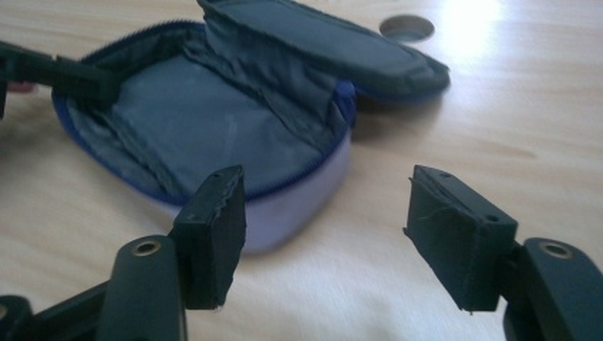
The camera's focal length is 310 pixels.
what is distance of the point at (312, 41) to the camera
Answer in metres. Answer in a sentence.
Answer:
Relative to the camera, the point at (312, 41) sits at a depth of 0.214 m.
How far off is the dark lid at pixel (320, 37) from whoever took this picture (metres)? Answer in a sentence.
Answer:
The range from the camera to the dark lid at pixel (320, 37) is 0.217 m.
Measured from the camera, is the point at (593, 120) farther than the point at (451, 73)?
Answer:
no
Nearer to camera: the point at (34, 73), or the point at (121, 33)? Answer in a sentence.
Answer:
Of the point at (121, 33) and the point at (34, 73), the one nearer the lens is the point at (34, 73).
Calculate the distance from the point at (451, 73) to the point at (593, 120). Answer in metres. Answer in a sentence.
Answer:
In the real scene, the point at (451, 73) and the point at (593, 120) are separated by 0.096 m, point to point.
Distance of the point at (50, 255) from camera < 0.37 m?
Answer:
yes
What's the depth to the point at (110, 242) (metres)? Answer in a sentence.
Answer:
From where the picture was taken, the point at (110, 242) is about 0.185 m away.
